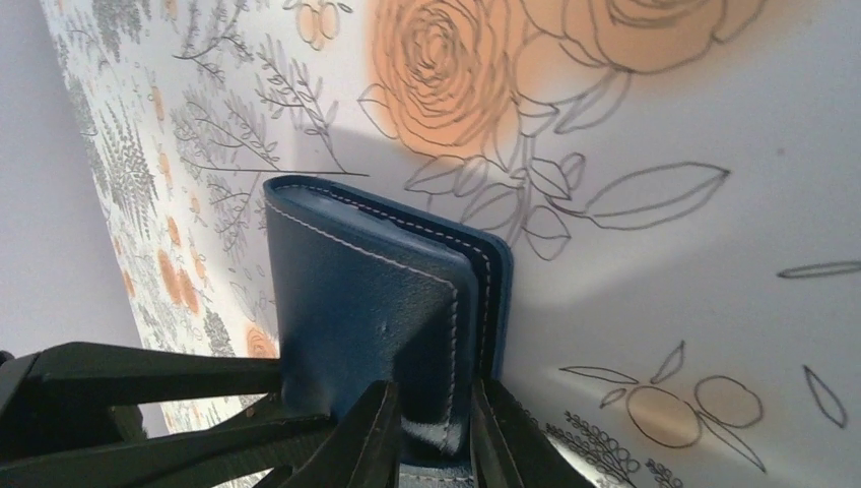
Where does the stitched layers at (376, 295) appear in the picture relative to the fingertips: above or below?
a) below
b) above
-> b)
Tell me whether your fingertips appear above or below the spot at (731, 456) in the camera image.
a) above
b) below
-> a)
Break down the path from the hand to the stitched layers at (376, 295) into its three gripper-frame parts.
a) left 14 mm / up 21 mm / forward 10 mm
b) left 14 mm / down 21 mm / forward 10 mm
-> a)
